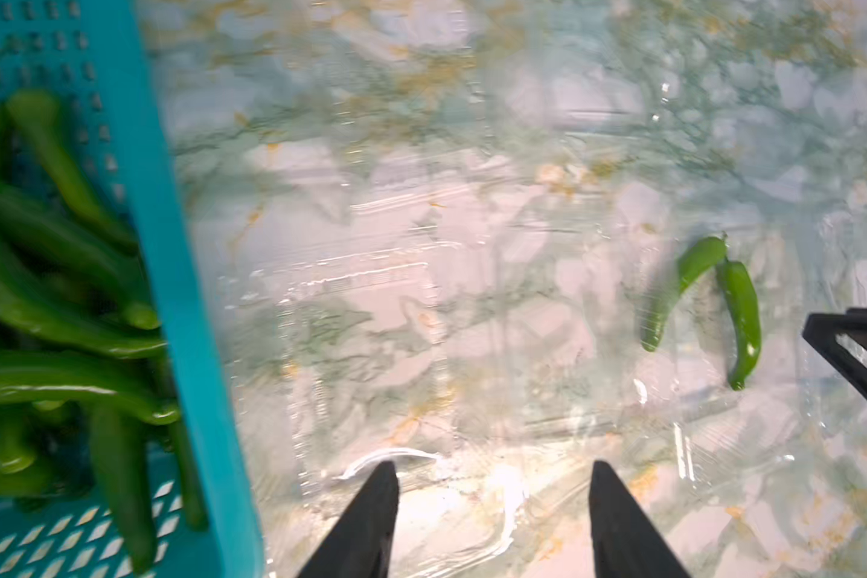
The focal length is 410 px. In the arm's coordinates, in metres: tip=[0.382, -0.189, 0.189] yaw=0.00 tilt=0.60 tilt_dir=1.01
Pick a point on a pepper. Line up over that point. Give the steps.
Pepper: pixel (37, 111)
Spot straight below the gripper: (390, 349)
Error right in the image ≈ -0.165 m
Error up in the image ≈ 0.118 m
Image right, in the arm's axes = (cos(yaw), sin(yaw)) = (cos(0.00), sin(0.00)) = (1.000, 0.000)
Image up, in the arm's axes = (-sin(yaw), cos(yaw)) = (0.000, 1.000)
Move = error right × image right + error up × image up = -0.165 × (1.000, 0.000) + 0.118 × (0.000, 1.000) = (-0.165, 0.118) m
Goal = tip + move = (0.382, -0.189) + (-0.165, 0.118) = (0.217, -0.071) m
Distance to move = √((-0.165)² + 0.118²) = 0.203 m
Lined up before the move (within 0.02 m)? 0.203 ≥ 0.02, so no
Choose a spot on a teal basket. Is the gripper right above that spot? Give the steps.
Teal basket: pixel (1, 576)
Spot straight below the gripper: (390, 349)
Error right in the image ≈ -0.170 m
Error up in the image ≈ -0.077 m
Image right, in the arm's axes = (cos(yaw), sin(yaw)) = (cos(0.00), sin(0.00)) = (1.000, 0.000)
Image up, in the arm's axes = (-sin(yaw), cos(yaw)) = (0.000, 1.000)
Move = error right × image right + error up × image up = -0.170 × (1.000, 0.000) + (-0.077) × (0.000, 1.000) = (-0.170, -0.077) m
Goal = tip + move = (0.382, -0.189) + (-0.170, -0.077) = (0.212, -0.266) m
Distance to move = √((-0.170)² + (-0.077)²) = 0.187 m
Lined up (within 0.02 m)? 0.187 ≥ 0.02, so no
